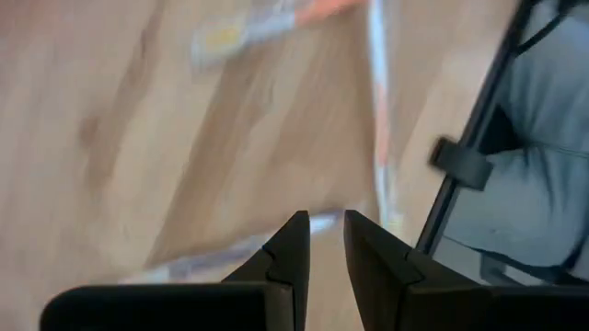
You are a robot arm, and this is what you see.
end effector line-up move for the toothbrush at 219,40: left 0.06 metres and up 0.07 metres
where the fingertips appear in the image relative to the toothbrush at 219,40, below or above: below
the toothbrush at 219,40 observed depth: 0.17 metres
